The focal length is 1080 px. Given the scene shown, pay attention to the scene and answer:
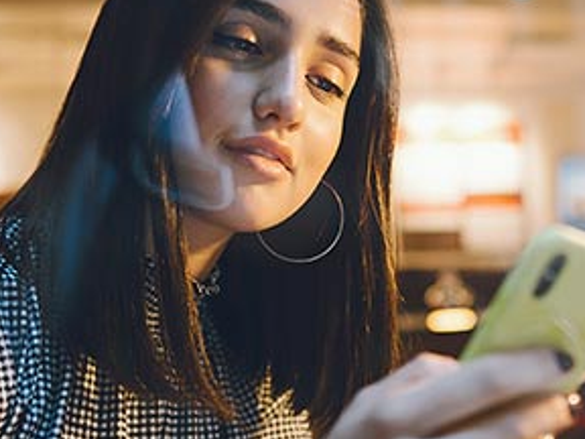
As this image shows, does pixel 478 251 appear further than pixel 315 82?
Yes

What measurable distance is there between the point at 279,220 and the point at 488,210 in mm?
1251

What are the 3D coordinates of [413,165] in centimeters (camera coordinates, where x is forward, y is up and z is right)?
(116, 6, 13)

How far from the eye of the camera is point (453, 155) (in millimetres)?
1860

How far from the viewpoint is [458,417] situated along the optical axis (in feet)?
1.52

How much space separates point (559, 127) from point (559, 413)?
1.23 m

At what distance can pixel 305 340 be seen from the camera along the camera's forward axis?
78cm

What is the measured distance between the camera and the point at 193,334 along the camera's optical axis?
749 mm

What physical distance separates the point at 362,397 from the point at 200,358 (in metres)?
0.28

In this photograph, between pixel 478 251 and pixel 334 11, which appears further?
pixel 478 251

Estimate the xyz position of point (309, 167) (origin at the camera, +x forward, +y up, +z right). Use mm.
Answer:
(693, 33, 12)

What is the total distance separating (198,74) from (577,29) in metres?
1.22

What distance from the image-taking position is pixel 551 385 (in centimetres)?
46

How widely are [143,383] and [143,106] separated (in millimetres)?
183

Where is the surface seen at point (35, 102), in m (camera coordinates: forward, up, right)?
(0.98, 0.10, -0.22)

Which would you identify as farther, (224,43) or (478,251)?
(478,251)

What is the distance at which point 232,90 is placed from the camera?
0.68 meters

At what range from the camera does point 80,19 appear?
884 millimetres

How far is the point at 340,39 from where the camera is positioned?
696 mm

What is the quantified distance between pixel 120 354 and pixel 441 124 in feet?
3.83

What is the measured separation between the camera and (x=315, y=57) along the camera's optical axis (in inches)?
26.7
